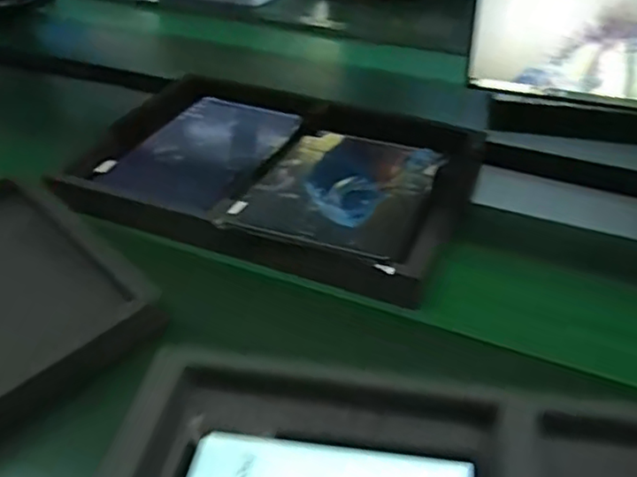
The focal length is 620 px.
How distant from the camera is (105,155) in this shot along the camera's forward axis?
0.725m

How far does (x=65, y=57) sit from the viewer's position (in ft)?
4.216

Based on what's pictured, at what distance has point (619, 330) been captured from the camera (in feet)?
1.769

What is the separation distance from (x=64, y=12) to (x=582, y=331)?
1.155 m

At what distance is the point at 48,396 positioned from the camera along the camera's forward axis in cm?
48.1

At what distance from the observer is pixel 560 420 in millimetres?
339

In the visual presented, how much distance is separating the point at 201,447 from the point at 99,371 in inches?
7.20

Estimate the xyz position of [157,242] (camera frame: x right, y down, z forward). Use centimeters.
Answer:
(-15.2, 0.4, 58.6)

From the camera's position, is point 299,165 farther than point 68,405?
Yes

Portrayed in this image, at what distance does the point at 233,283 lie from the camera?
60.1cm

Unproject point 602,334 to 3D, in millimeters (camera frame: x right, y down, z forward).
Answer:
(253, 86, 548)

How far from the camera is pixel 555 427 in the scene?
1.099 ft

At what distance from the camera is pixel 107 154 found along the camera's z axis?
0.726 meters

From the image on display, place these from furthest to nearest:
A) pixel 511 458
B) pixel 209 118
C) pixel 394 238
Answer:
pixel 209 118
pixel 394 238
pixel 511 458

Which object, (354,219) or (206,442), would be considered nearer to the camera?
(206,442)

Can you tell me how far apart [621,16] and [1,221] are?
0.646 m

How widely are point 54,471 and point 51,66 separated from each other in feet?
3.370

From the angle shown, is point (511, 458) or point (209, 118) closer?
point (511, 458)

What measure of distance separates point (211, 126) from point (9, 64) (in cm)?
71.5

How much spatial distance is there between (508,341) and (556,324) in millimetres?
48

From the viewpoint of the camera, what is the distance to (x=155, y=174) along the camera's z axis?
0.699m

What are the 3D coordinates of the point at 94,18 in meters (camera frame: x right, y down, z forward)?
(-0.457, -0.450, 1.266)

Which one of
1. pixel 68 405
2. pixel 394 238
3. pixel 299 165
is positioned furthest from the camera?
pixel 299 165
